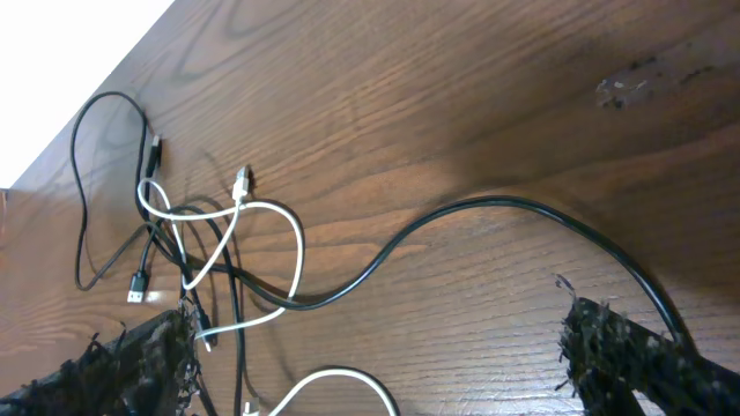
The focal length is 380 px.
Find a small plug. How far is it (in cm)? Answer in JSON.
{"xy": [140, 279], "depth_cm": 37.4}
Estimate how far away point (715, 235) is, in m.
0.13
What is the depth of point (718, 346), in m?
0.13
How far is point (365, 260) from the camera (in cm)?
22.3
